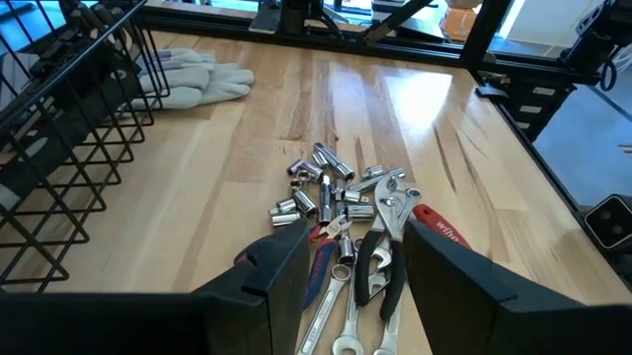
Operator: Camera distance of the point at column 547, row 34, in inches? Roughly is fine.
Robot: The point at column 547, row 34 sits about 127 inches away.
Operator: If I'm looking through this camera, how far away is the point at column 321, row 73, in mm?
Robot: Its depth is about 562 millimetres.
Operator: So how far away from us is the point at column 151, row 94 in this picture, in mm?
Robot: It's roughly 413 millimetres from the lens.
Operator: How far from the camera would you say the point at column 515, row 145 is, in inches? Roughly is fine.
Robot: Its depth is about 18 inches.
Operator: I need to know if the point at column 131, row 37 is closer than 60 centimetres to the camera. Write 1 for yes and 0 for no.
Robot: 1
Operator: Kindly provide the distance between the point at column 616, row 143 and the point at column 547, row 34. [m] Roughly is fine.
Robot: Close to 1.89 metres.
